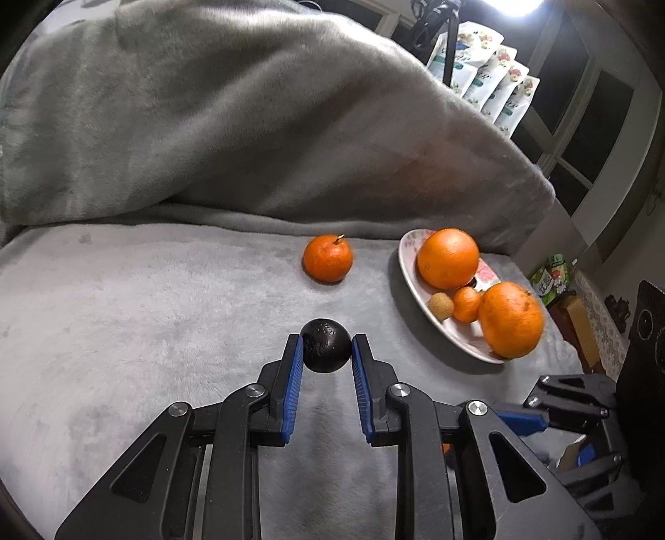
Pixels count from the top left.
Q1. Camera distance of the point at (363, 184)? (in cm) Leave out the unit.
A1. 23.7

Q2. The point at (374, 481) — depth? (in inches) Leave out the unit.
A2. 4.5

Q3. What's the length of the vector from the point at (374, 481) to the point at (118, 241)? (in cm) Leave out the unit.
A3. 25.6

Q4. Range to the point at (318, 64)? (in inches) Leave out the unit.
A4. 5.5

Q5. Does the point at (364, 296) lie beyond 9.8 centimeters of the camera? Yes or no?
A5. yes

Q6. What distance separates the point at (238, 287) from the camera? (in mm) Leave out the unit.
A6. 179

